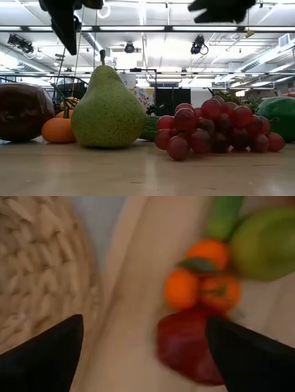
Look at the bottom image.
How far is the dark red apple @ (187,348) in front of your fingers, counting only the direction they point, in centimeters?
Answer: 7.7 centimeters.
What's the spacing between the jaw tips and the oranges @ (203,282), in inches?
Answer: 5.7 inches.
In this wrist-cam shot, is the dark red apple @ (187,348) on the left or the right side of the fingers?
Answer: Right.
